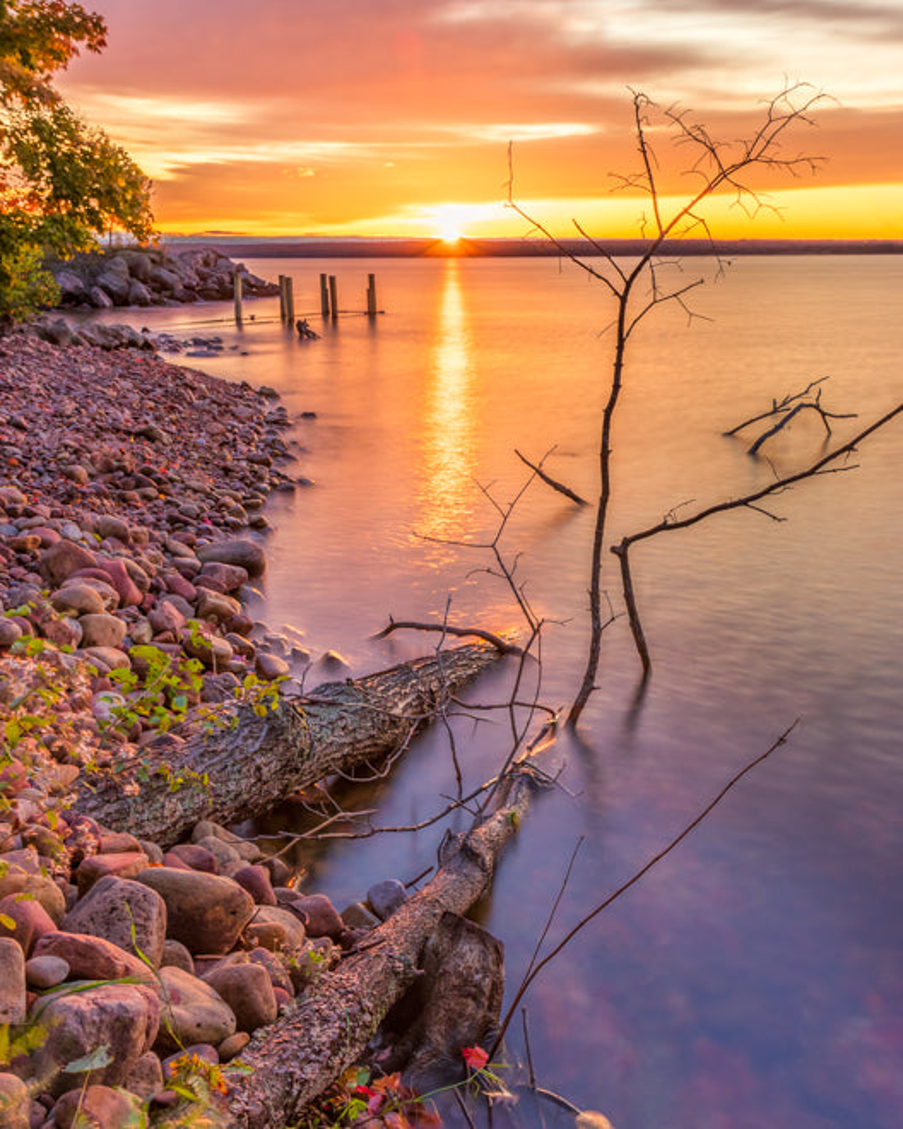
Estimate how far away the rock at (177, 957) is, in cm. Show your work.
Opposite edges: (161, 955), (194, 963)
Physical size ≈ 13.1 cm
Apparent size = √((194 − 161)² + (963 − 955)²) = 34 px
Focal length ≈ 940 px
Depth = focal length × physical size ÷ apparent size = 940 × 13.1 ÷ 34 = 362.2 cm
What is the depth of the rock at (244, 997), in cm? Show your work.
Opposite edges: (221, 965), (263, 1026)
Physical size ≈ 27.3 cm
Apparent size = √((263 − 221)² + (1026 − 965)²) = 74 px
Depth = focal length × physical size ÷ apparent size = 940 × 27.3 ÷ 74 = 346.8 cm
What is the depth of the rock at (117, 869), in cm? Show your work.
Opposite edges: (77, 881), (148, 856)
Physical size ≈ 30.6 cm
Apparent size = √((148 − 77)² + (881 − 856)²) = 75 px
Depth = focal length × physical size ÷ apparent size = 940 × 30.6 ÷ 75 = 383.5 cm
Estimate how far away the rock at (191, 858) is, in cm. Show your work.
Opposite edges: (166, 853), (217, 864)
Physical size ≈ 24.4 cm
Apparent size = √((217 − 166)² + (864 − 853)²) = 52 px
Depth = focal length × physical size ÷ apparent size = 940 × 24.4 ÷ 52 = 441.1 cm
